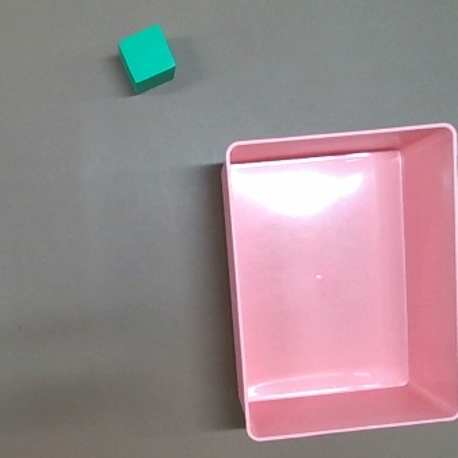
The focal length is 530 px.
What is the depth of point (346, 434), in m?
0.68
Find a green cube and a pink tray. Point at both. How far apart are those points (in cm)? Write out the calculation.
Green cube: pixel (145, 52), depth ~ 56.7 cm
Pink tray: pixel (340, 221), depth ~ 64.2 cm
Offset across the image ~ 29.4 cm
Depth offset = 64.2 - 56.7 = 7.5 cm
Straight-line distance = sqrt(offset across the image**2 + depth offset**2) = sqrt(29.4**2 + 7.5**2) = 30.3 cm
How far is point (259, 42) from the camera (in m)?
0.61
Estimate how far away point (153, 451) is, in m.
0.68
